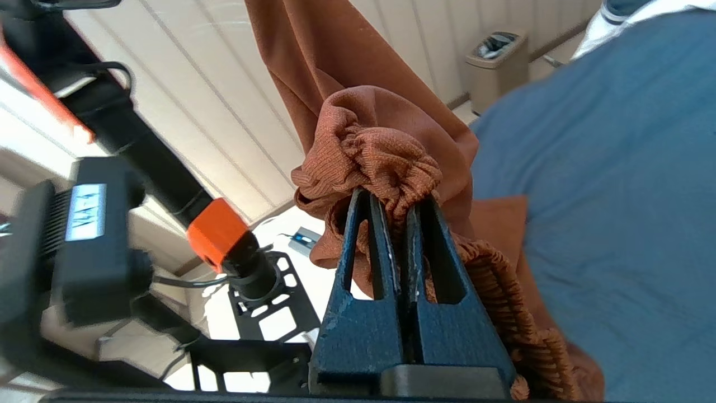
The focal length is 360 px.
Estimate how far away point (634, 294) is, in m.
0.470
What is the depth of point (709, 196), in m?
0.509
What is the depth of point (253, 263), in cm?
69.5
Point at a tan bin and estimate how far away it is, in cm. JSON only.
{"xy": [498, 74], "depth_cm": 140.2}
